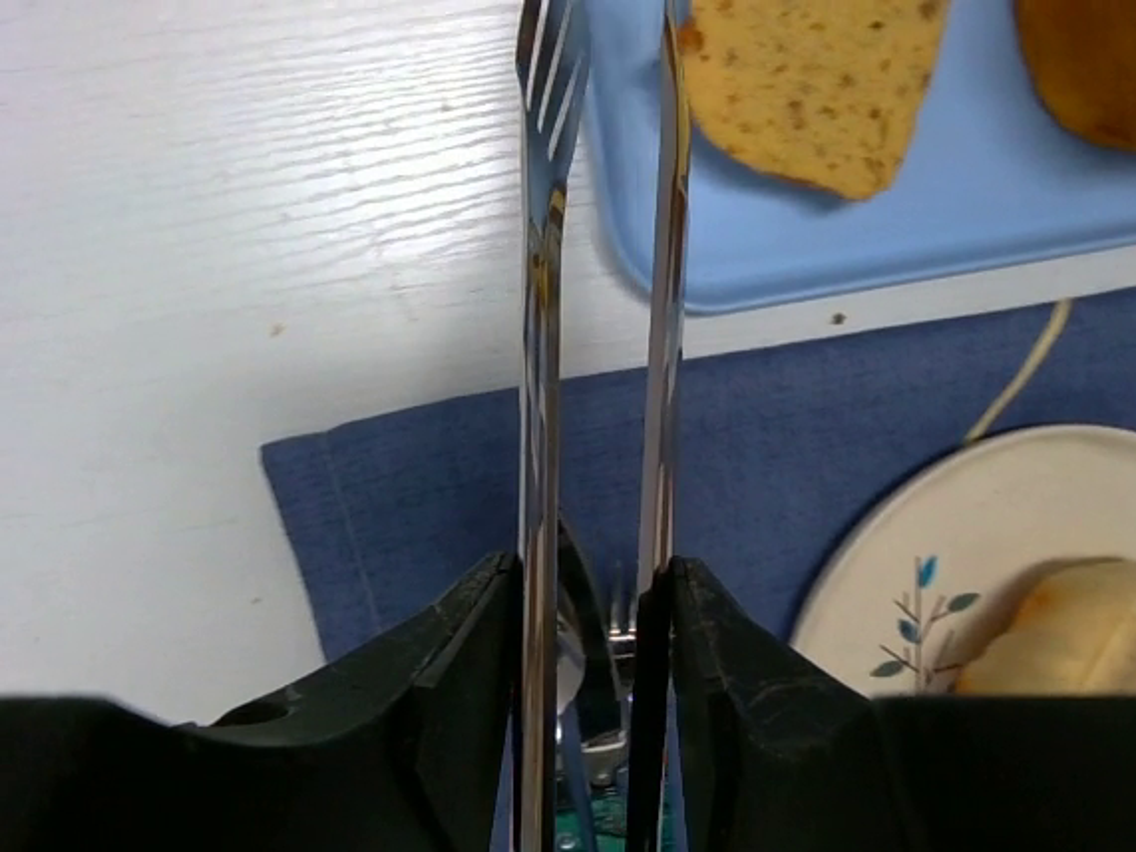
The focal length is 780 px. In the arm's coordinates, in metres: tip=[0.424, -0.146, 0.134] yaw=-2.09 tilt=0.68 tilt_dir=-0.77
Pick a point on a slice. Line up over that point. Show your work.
Slice: pixel (806, 88)
Where the gripper would land: (541, 457)
Offset right in the image ≈ 0.077 m
Offset up in the image ≈ 0.110 m
Image right, in the arm's axes = (cos(yaw), sin(yaw)) = (cos(-2.09), sin(-2.09)) = (-0.496, -0.868)
Image up, in the arm's axes = (-sin(yaw), cos(yaw)) = (0.868, -0.496)
Move = offset right * image right + offset up * image up = 0.077 * (-0.496, -0.868) + 0.110 * (0.868, -0.496) = (0.057, -0.121) m
New position = tip + move = (0.424, -0.146) + (0.057, -0.121) = (0.481, -0.267) m
Distance to move = sqrt(0.057^2 + (-0.121)^2) = 0.134 m
Lined up before moving (within 0.02 m)? 0.134 >= 0.02, so no
